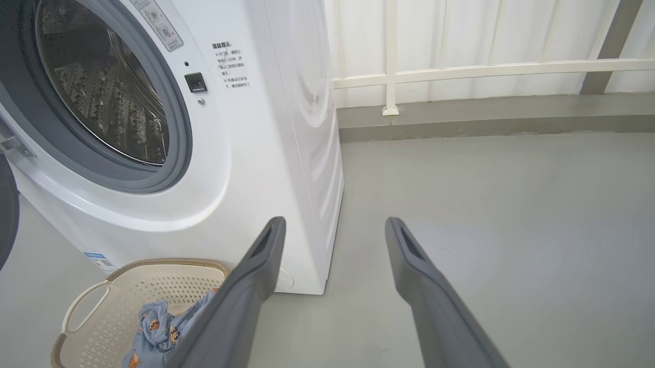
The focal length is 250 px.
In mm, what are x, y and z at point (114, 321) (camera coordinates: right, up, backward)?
(-424, -274, -488)

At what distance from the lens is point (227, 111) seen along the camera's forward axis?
304 mm

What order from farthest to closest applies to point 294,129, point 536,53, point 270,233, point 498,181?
1. point 536,53
2. point 498,181
3. point 294,129
4. point 270,233

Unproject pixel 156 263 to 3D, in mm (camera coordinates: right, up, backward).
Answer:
(-356, -166, -523)

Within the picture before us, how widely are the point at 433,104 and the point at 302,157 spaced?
1.00m

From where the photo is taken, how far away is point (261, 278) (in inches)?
3.03

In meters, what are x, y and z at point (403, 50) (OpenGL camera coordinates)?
(0.312, 0.545, -1.018)

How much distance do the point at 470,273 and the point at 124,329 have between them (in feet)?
2.39

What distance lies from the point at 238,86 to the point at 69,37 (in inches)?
16.29

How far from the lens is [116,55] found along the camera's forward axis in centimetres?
49.5

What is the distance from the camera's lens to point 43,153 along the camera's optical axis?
416mm

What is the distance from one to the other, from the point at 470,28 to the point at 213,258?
3.775 feet

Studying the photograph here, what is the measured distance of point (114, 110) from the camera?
1.633 feet

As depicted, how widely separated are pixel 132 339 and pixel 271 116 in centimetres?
56.5

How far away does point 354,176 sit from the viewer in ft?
2.98

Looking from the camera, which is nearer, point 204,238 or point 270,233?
point 270,233

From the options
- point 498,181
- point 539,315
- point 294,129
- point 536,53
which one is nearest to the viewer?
point 294,129

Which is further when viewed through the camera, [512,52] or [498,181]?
[512,52]

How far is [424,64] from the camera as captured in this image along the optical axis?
1034mm

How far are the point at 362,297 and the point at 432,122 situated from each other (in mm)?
769

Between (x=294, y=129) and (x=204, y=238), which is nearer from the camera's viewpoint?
(x=294, y=129)

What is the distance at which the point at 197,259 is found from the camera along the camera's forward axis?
0.51m

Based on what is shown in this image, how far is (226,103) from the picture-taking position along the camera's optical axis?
0.974ft
